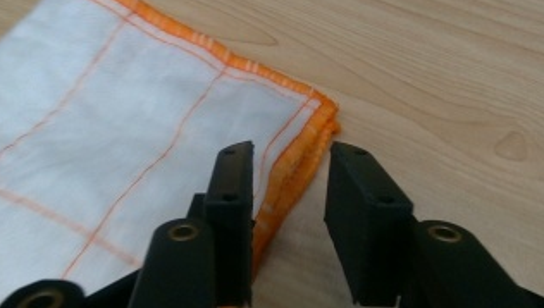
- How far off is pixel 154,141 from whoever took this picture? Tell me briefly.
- Looks like 136 millimeters.
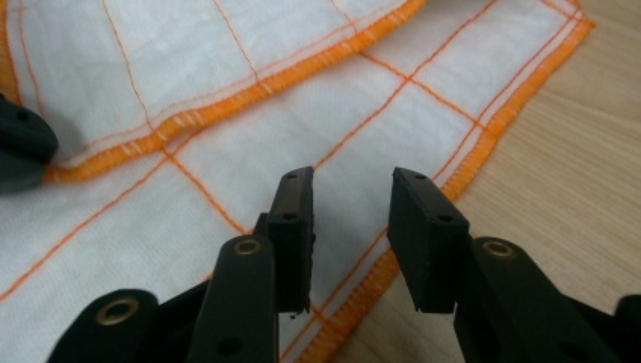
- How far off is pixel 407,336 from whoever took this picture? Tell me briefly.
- Looks like 101 millimeters.
